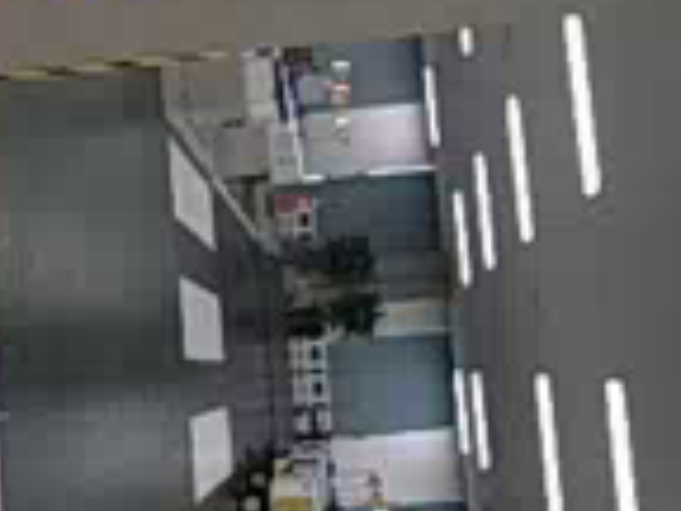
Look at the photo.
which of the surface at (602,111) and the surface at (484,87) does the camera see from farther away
surface at (484,87)

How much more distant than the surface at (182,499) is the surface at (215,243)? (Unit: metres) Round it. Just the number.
2.6

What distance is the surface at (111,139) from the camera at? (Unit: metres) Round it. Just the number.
5.2

